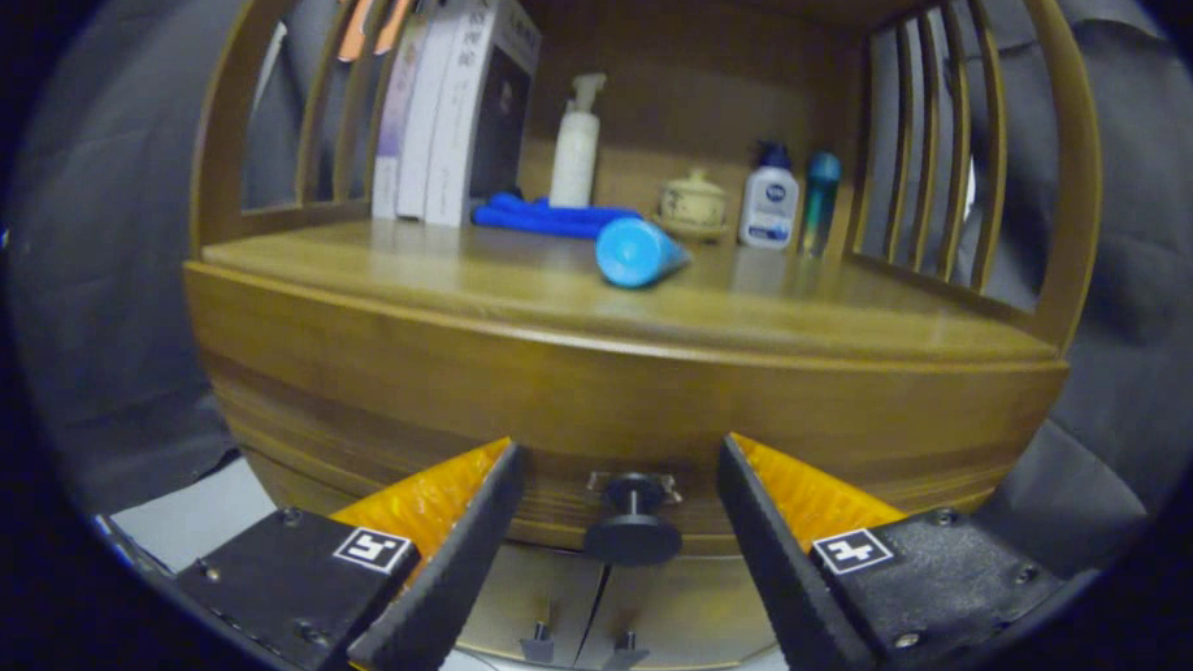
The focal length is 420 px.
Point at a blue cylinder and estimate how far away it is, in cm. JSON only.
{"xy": [638, 251], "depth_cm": 19.4}
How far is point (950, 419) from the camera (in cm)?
14.3
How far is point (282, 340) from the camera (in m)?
0.134
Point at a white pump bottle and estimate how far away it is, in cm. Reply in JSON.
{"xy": [575, 148], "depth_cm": 42.5}
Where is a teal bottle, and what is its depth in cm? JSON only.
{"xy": [820, 197], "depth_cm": 45.2}
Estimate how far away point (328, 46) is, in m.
0.209
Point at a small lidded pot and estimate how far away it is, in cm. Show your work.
Position in the image: (693, 199)
Edges: (658, 206), (727, 206)
Apparent size = 727 − 658 = 69 px
Actual size ≈ 7.1 cm
Distance = focal length × actual size / apparent size = 420 × 7.1 / 69 = 43.2 cm
